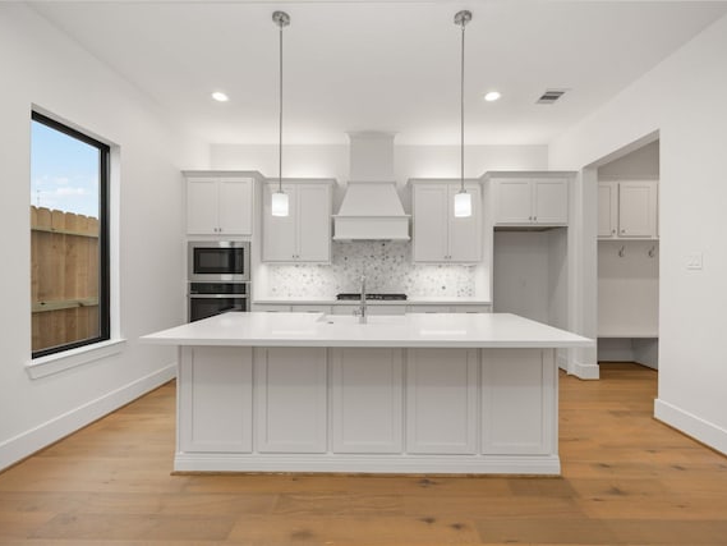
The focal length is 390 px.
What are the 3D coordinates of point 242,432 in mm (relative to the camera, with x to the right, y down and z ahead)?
(-734, 971, 2407)

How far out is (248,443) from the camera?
2.40m

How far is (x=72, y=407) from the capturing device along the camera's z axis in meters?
3.02

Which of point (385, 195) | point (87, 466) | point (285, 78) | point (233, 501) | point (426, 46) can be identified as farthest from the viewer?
point (385, 195)

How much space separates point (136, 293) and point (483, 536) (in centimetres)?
353

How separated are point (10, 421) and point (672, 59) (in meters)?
5.36

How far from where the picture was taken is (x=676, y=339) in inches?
119

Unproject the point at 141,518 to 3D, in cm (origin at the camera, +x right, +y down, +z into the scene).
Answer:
(-110, 122, 198)

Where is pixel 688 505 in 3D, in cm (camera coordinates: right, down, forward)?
(172, 123, 202)

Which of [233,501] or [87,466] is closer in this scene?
[233,501]

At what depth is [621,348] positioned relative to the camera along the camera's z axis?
16.9 feet

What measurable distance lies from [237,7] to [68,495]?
3.09m

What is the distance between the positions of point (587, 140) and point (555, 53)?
1.59m

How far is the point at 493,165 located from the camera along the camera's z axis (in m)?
5.26

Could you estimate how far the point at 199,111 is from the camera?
433cm

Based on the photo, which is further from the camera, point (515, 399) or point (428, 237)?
point (428, 237)

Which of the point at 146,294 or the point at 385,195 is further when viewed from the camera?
the point at 385,195

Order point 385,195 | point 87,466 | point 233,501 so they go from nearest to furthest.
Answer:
point 233,501, point 87,466, point 385,195

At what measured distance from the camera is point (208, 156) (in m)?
5.35

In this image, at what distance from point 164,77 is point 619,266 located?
18.0 ft

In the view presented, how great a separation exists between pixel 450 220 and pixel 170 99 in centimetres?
336

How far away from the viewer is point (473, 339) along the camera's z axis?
2.06 metres

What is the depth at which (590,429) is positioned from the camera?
302 cm
